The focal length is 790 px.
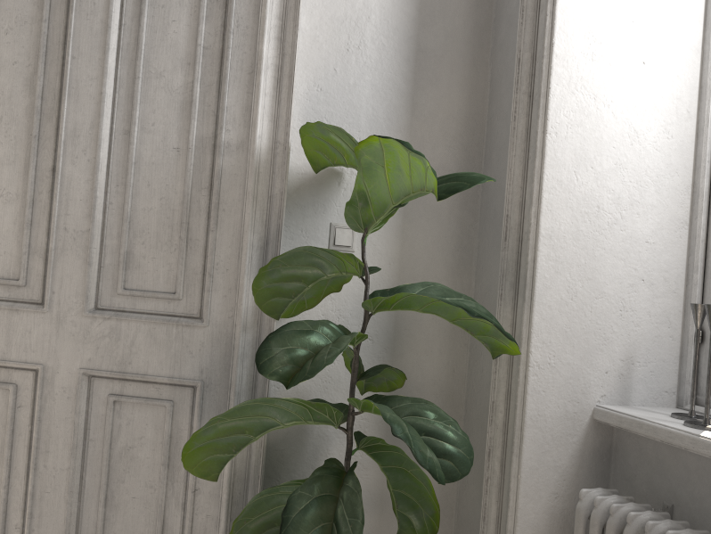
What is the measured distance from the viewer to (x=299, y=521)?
1741 mm

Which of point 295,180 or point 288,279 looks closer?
point 288,279

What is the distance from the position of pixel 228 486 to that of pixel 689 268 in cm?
141

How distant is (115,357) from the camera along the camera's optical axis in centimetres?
228

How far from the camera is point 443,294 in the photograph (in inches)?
78.1

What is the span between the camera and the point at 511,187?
2.18 meters

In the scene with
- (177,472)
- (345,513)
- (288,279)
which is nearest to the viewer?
(345,513)

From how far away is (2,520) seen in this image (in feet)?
7.57

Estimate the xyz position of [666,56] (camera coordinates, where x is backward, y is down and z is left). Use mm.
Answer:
(-2201, -575, -848)

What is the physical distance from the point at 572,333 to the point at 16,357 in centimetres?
160

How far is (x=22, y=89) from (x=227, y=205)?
0.74m

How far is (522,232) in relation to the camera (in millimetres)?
2156

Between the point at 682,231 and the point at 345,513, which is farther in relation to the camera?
the point at 682,231

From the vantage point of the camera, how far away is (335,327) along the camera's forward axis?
6.20 ft

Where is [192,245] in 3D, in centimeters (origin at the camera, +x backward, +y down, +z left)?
(-228, -6, 47)

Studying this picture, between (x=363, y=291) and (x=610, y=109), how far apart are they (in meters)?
0.85

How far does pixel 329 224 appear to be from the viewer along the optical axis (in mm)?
2306

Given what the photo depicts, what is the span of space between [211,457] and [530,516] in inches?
33.2

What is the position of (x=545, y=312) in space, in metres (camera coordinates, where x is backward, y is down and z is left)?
(-2.10, 0.12, -0.50)

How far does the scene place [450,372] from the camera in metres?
2.42

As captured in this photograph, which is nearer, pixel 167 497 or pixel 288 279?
pixel 288 279

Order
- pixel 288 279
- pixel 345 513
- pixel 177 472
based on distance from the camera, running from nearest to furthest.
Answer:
pixel 345 513
pixel 288 279
pixel 177 472

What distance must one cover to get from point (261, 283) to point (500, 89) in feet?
3.04
